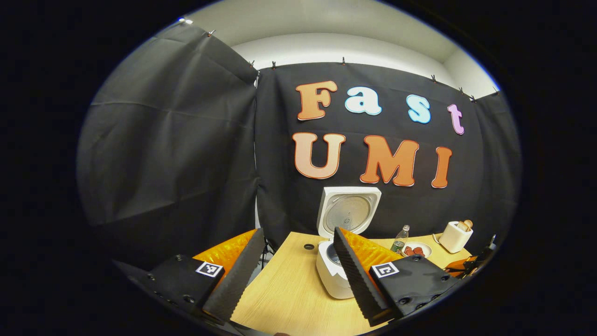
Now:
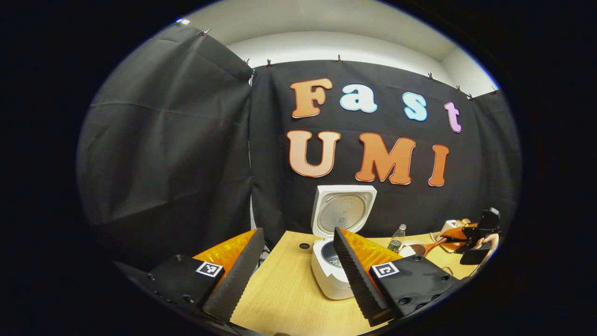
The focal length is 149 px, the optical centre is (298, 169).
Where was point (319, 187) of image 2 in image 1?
[325, 189]
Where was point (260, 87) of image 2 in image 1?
[266, 89]
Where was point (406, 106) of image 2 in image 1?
[409, 109]
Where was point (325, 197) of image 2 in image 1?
[331, 198]
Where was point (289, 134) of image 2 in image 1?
[294, 136]
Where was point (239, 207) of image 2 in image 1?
[244, 208]
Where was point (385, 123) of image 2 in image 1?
[389, 126]
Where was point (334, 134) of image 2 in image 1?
[339, 136]
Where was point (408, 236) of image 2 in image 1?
[412, 237]
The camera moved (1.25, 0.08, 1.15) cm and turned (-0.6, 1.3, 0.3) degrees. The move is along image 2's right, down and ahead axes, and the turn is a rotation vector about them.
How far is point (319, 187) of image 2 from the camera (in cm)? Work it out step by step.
In image 1: (325, 189)
Lens distortion: small
Without the rotation = (325, 189) rotated by (0.6, -1.3, -0.3) degrees = (322, 187)
Parallax in x = 322 - 319 = 3 px, too small to triangulate
Depth: about 49.4 cm
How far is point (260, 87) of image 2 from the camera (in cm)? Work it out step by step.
In image 1: (266, 89)
Lens distortion: too large to triangulate
Depth: about 98.6 cm
